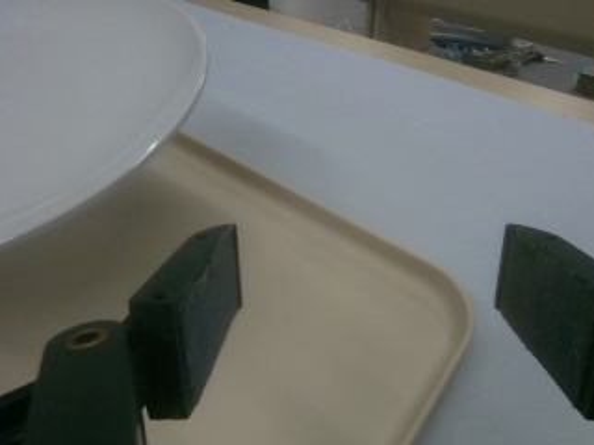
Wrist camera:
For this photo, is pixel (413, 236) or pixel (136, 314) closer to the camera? Closer: pixel (136, 314)
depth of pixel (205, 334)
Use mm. 81mm.
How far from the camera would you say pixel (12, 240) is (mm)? Around 140mm.
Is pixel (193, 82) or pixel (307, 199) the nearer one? Pixel (193, 82) is closer to the camera.
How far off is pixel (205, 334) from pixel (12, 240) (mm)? ~97mm
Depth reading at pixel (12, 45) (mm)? The camera is 232mm from pixel (12, 45).
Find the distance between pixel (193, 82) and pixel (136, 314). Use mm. The distance is about 137mm.
